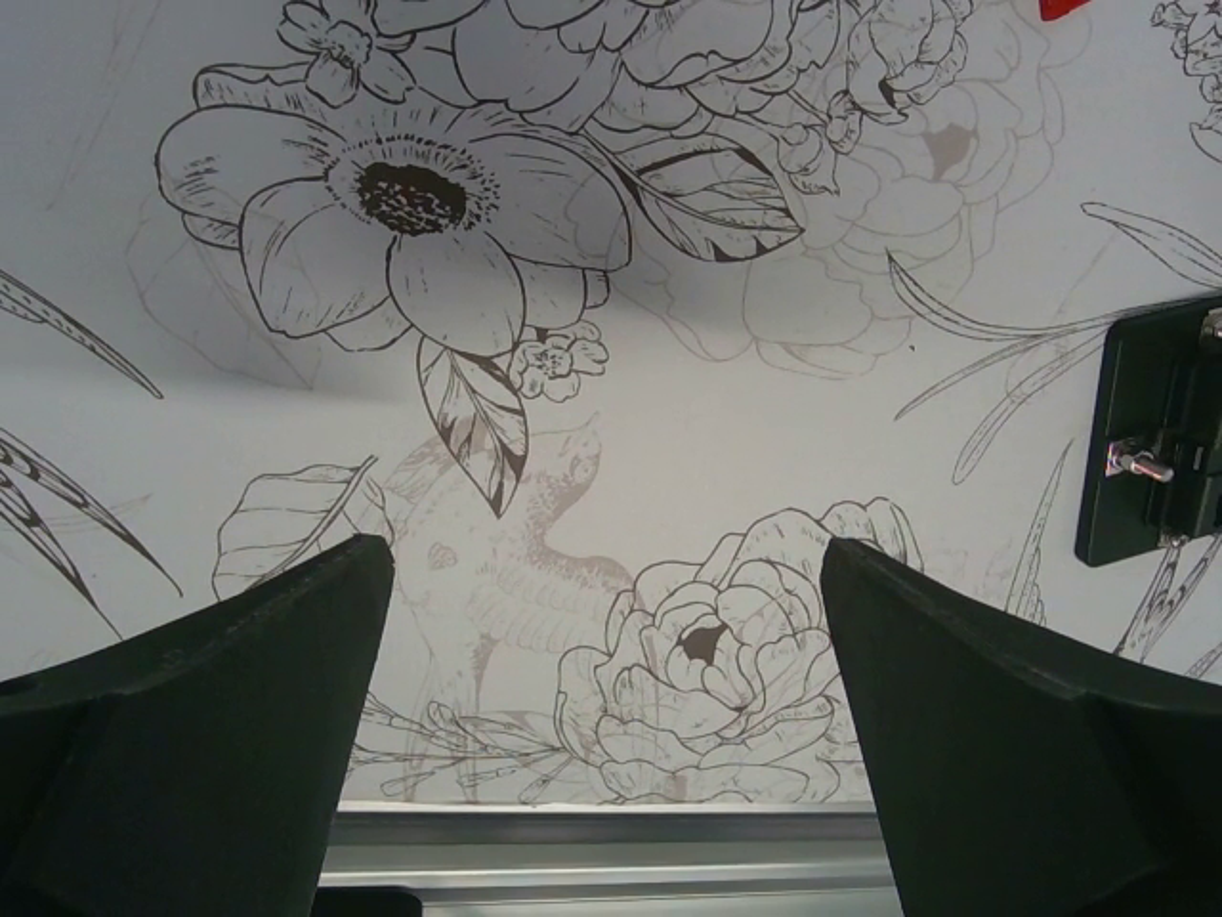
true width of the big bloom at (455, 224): 52 millimeters
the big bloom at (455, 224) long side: 98 millimeters
